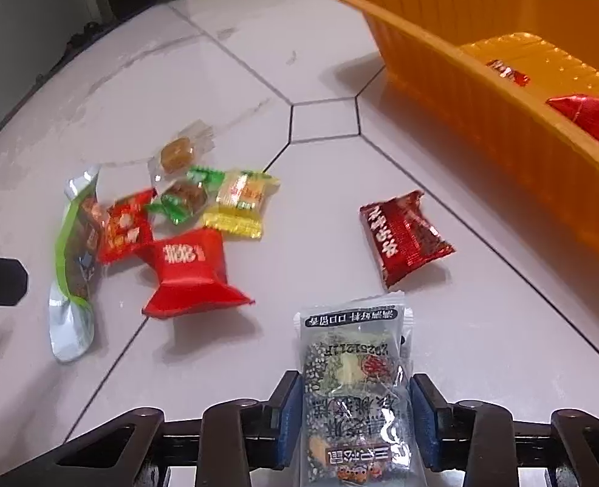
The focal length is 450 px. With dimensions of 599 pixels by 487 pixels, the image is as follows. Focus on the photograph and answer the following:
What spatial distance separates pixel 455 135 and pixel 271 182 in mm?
117

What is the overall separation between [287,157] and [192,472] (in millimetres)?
187

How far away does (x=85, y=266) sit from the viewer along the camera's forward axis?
0.222m

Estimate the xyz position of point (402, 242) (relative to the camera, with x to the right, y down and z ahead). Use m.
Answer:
(0.046, -0.001, 0.202)

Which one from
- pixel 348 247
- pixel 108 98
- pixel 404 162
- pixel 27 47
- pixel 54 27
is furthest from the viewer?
pixel 54 27

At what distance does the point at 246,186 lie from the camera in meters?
0.244

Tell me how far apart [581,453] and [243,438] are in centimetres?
6.3

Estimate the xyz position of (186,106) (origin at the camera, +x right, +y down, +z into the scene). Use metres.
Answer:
(-0.091, -0.108, 0.343)

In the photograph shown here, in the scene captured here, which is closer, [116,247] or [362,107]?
[116,247]

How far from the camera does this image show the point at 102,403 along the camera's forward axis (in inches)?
7.56

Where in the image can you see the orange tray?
[479, 55]

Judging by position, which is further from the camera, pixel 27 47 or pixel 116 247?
pixel 27 47

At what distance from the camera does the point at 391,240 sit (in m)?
0.205

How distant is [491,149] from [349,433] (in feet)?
0.621

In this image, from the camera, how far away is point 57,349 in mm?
211

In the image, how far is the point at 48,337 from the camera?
0.223 meters

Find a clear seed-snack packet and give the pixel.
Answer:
(353, 390)

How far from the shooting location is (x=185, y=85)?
0.369 m

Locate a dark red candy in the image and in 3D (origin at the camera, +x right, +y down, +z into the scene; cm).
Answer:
(403, 240), at (4.7, -0.2, 20.2)

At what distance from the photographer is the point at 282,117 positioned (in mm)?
307
